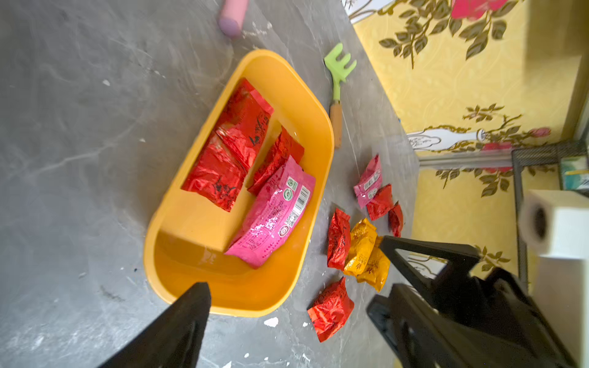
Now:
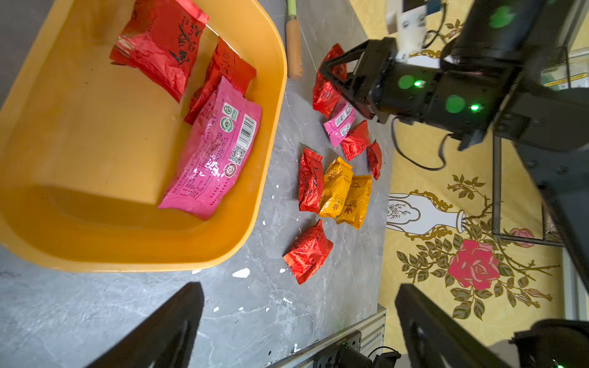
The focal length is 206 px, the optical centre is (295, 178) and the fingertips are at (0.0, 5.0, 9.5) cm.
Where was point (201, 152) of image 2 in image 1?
[265, 215]
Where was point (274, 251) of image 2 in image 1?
[300, 304]
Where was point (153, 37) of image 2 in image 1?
[241, 127]
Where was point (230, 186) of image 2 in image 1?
[281, 244]
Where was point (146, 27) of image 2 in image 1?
[237, 120]
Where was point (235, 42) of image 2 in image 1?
[292, 127]
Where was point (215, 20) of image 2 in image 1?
[279, 112]
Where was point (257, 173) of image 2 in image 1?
[302, 233]
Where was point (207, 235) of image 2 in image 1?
[255, 284]
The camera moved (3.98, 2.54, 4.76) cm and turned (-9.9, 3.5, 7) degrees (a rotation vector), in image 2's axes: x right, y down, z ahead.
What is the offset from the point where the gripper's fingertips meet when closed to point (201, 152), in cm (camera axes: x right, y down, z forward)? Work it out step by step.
Same point in image 1: (265, 215)
Lens distortion: small
With the camera's turn undone = (265, 215) rotated by (9.9, -3.5, -7) degrees = (255, 183)
Disparity in x = 255 - 201 = 54 px
Pixels from centre = 255 - 295 = -40 px
Depth = (focal length · move right - pixels from centre · move ahead) / disparity = (206 · 3.98 - (-40) · 4.76) / 54 = (819.88 - (-190.4)) / 54 = 1010.28 / 54 = 18.7 cm
Right of the camera ≈ -8.6 cm
Down from the camera ≈ -2.2 cm
From the fingertips = (right, down, depth) - fingertips = (-8.6, -2.2, 18.7) - (0.0, 5.0, 9.5) = (-8.6, -7.2, 9.2) cm
Between the fingers? no
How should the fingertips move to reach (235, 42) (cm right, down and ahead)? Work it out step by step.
Same point in image 1: (292, 127)
Lens distortion: small, but non-square pixels can throw off triangulation
Depth ≈ 25.0 cm
Right of the camera ≈ -7.3 cm
Down from the camera ≈ -15.5 cm
From the fingertips = (right, down, depth) - fingertips = (-7.3, -15.5, 25.0) - (0.0, 5.0, 9.5) = (-7.3, -20.5, 15.5) cm
Between the fingers? no
